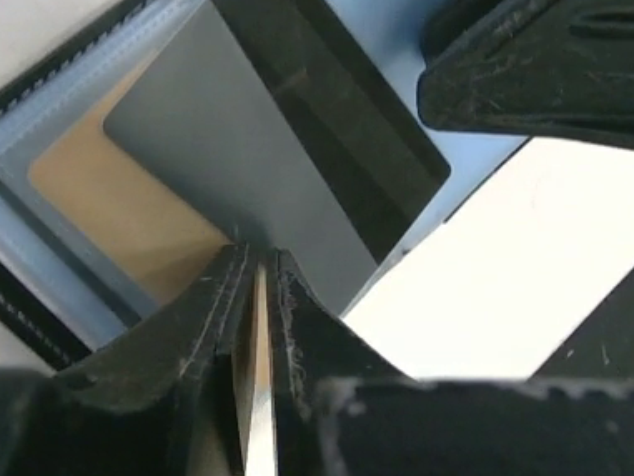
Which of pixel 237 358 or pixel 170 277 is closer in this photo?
pixel 237 358

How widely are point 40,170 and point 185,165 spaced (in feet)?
0.101

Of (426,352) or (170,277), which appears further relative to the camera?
(426,352)

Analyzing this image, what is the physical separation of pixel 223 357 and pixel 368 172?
3.64 inches

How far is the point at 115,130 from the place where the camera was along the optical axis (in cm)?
12.9

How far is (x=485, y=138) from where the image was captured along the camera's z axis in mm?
193

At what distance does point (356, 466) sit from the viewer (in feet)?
0.105

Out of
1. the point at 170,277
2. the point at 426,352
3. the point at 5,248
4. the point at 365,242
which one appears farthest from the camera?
the point at 426,352

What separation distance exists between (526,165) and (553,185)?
0.059 ft

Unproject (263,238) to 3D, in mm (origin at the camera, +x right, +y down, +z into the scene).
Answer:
(-13, 0, 159)

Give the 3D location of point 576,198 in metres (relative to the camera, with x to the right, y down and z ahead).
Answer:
(0.091, -0.014, 0.234)

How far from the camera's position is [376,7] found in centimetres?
15.3

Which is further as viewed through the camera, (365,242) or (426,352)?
(426,352)

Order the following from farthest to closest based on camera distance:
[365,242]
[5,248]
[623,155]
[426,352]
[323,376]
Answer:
[623,155] > [426,352] > [365,242] > [5,248] > [323,376]

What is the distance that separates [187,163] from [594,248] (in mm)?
175

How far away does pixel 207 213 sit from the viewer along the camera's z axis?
0.485 ft

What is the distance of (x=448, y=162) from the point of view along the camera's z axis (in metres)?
0.186

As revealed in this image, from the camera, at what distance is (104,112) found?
126 mm

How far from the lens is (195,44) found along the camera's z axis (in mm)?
132

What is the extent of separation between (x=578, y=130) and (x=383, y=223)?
0.204 ft

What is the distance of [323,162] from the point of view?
6.34 inches

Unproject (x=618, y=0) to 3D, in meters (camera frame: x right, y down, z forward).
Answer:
(0.054, -0.043, 0.117)

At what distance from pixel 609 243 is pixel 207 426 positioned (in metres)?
0.230
